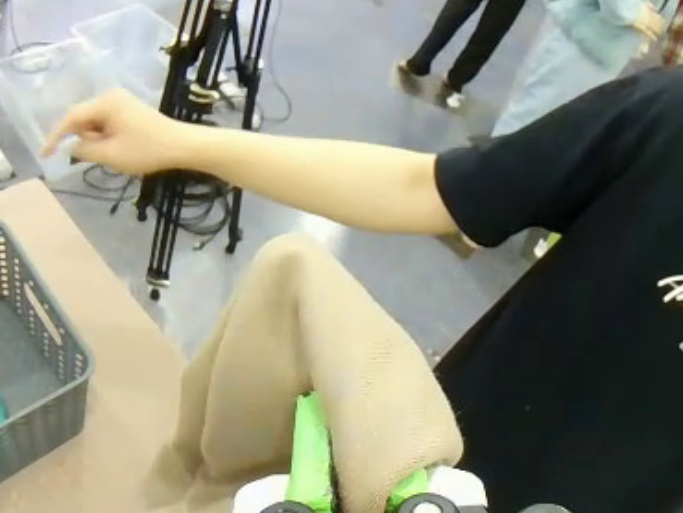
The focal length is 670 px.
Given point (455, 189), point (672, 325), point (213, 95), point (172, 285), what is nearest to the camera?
point (672, 325)

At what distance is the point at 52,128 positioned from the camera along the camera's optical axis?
6.811 feet

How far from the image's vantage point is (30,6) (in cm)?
263.7

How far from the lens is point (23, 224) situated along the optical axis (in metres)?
0.807

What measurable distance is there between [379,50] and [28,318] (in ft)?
8.856

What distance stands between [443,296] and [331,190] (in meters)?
1.624

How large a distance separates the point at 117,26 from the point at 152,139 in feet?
6.998

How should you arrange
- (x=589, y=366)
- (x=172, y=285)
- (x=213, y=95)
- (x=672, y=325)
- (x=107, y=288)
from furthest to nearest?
1. (x=172, y=285)
2. (x=213, y=95)
3. (x=107, y=288)
4. (x=589, y=366)
5. (x=672, y=325)

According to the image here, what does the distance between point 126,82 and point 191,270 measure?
0.757 metres

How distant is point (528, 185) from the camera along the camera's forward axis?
1.812 ft

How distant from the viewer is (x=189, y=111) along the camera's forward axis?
4.773ft

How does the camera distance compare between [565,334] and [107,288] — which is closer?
[565,334]

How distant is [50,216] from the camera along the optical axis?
0.830m

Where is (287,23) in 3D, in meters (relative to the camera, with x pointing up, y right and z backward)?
(1.096, -0.267, -3.027)

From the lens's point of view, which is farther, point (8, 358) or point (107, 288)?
point (107, 288)

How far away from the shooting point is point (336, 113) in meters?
2.666

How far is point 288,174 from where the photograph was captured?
61.2 cm

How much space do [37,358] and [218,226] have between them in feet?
4.582

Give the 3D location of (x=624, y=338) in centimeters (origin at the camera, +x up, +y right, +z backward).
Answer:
(-6.4, 22.1, -49.0)

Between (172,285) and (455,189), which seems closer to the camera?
(455,189)

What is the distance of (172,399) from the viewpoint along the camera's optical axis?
725 millimetres

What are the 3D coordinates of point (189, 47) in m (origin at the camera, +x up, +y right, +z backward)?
(0.487, -0.360, -1.492)

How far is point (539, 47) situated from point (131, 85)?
4.423ft
